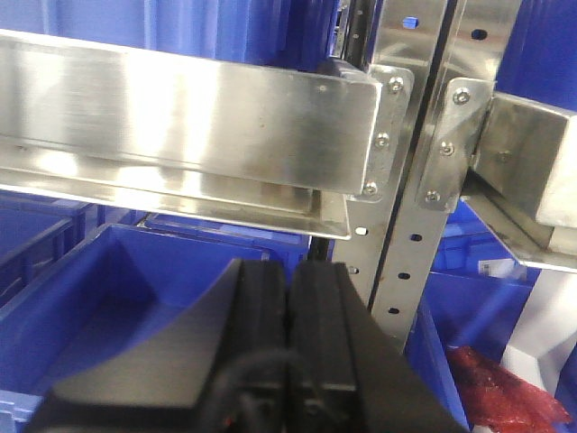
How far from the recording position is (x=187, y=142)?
26.7 cm

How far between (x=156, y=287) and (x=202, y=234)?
0.143 metres

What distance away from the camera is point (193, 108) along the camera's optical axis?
26.0 centimetres

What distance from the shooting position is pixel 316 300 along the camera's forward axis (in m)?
0.096

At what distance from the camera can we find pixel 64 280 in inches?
29.80

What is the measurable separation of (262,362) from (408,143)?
35.4 cm

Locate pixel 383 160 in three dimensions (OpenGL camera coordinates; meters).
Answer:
(0.095, 0.033, -0.403)

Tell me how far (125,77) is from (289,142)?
0.333 feet

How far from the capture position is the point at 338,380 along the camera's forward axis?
72 millimetres

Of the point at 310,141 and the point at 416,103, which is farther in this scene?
the point at 416,103

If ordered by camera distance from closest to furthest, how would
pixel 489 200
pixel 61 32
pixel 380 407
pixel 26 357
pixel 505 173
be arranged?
pixel 380 407
pixel 61 32
pixel 505 173
pixel 489 200
pixel 26 357

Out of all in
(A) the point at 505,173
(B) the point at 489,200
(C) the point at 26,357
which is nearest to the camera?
(A) the point at 505,173

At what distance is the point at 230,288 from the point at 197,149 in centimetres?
18.0

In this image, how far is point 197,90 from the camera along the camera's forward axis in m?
0.256

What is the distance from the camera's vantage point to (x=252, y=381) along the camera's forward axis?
7.5 cm

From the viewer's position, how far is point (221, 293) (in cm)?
9.6

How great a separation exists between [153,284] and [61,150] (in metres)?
0.689

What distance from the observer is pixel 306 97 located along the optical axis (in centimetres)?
25.6

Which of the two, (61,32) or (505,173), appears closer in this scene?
(61,32)

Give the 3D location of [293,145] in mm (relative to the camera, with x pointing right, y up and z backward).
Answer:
(9, 31, -266)

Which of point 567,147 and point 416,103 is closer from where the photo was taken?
point 567,147

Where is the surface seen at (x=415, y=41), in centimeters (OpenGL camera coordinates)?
(11.1, 12.5, -36.2)

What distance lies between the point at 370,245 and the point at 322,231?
17.5 centimetres
